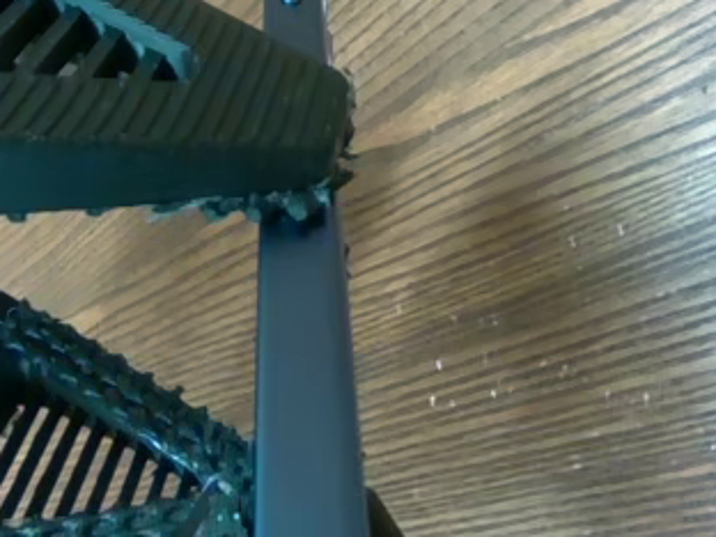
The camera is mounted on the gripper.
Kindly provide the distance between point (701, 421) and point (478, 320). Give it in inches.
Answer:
2.5 in
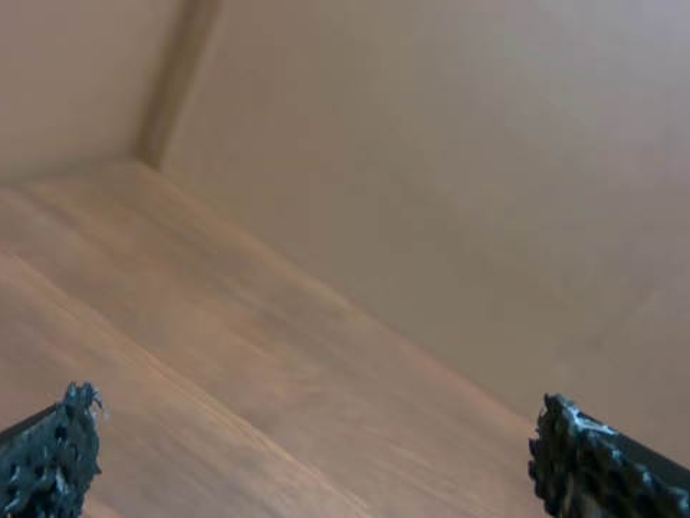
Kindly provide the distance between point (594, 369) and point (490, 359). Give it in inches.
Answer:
6.4 in
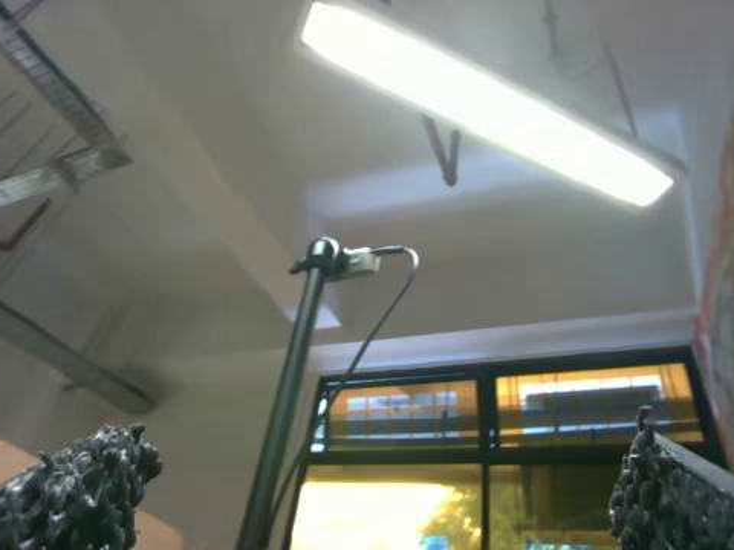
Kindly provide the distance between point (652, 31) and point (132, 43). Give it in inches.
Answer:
82.8 in
